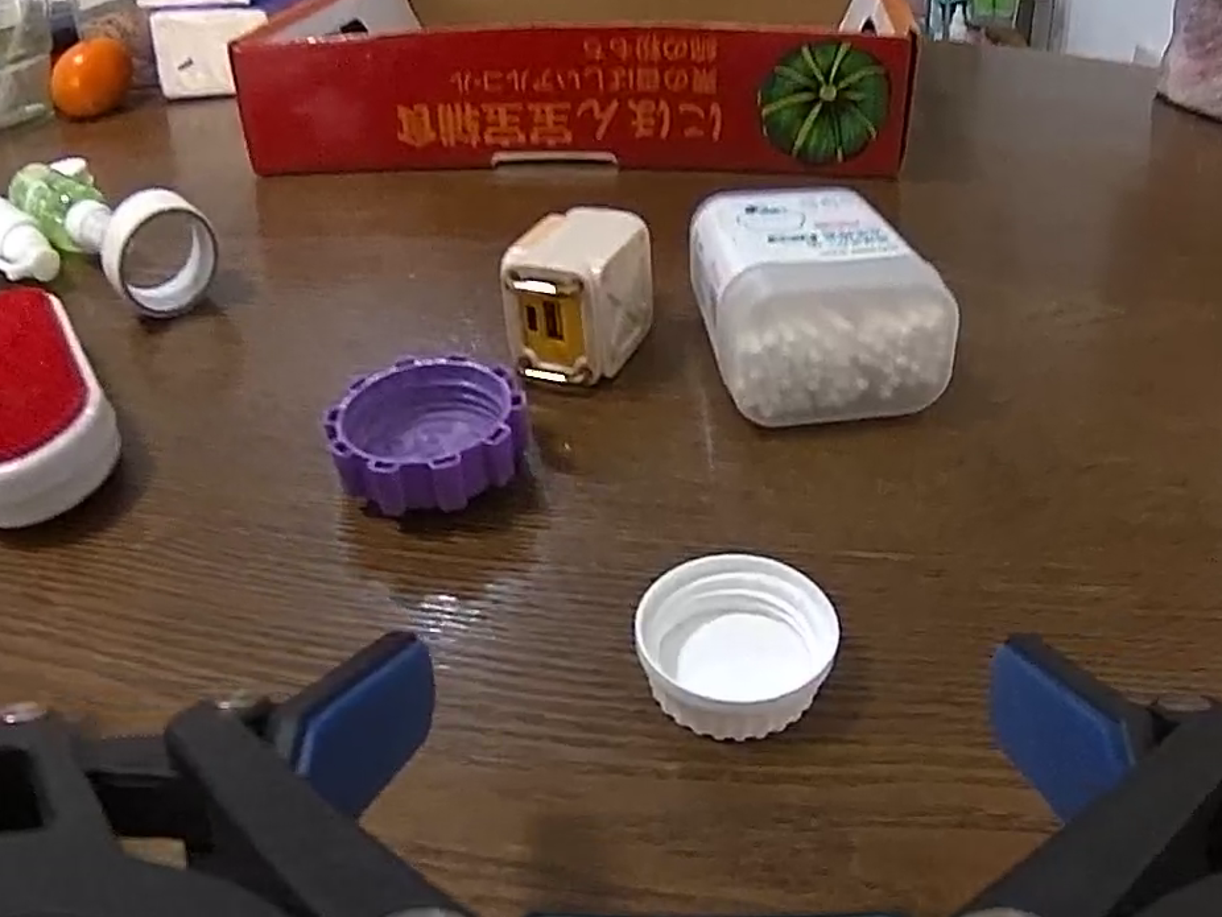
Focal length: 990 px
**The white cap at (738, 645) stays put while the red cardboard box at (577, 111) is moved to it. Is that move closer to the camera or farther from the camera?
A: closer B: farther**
A: closer

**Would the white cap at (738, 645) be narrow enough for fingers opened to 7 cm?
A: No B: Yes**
B: Yes

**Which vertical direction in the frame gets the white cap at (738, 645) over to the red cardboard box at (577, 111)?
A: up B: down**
A: up

